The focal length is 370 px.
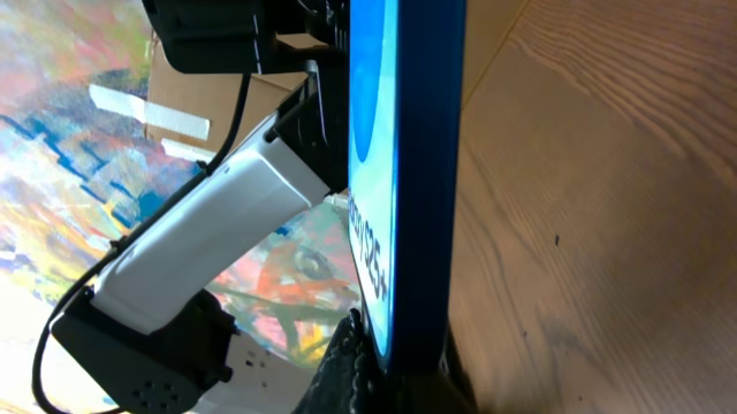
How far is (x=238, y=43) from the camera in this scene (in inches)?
7.82

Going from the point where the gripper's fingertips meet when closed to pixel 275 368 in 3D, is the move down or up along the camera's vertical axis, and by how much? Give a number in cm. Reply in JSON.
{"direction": "down", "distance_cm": 12.3}

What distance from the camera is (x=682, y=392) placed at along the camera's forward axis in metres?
0.293

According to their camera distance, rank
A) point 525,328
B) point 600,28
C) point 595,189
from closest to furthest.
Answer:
point 595,189
point 525,328
point 600,28

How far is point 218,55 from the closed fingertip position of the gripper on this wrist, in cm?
18.0

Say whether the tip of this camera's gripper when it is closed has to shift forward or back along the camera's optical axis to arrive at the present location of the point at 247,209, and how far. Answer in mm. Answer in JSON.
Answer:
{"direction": "forward", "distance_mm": 153}

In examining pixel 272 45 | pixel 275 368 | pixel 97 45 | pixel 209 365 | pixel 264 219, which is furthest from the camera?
pixel 97 45

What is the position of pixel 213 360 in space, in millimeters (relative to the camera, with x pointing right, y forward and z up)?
(-128, 314, -131)

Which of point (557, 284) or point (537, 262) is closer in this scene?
point (557, 284)

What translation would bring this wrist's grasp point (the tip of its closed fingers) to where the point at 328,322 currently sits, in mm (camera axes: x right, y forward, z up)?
(-118, 1128, -349)

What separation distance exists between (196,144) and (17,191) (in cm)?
45.2

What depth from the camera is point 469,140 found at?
0.729m

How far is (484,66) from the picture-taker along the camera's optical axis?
2.477 ft

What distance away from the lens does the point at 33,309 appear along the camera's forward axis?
41.80 inches

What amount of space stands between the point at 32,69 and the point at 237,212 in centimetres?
80.0

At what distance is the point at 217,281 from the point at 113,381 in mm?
876

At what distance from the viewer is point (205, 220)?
251mm

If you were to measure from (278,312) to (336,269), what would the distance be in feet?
0.844

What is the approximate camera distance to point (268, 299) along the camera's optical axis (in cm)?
115.5

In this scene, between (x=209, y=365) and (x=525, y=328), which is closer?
(x=209, y=365)

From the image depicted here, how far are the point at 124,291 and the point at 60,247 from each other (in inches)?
36.29

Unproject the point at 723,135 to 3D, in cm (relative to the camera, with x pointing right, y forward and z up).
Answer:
(31.0, 32.0, 6.1)

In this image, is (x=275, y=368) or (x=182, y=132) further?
(x=182, y=132)

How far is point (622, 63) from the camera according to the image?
0.441 metres

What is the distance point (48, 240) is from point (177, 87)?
0.559 m

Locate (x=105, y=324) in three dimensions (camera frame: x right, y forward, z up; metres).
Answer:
(-0.186, 0.266, -0.086)

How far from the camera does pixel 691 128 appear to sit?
1.134ft
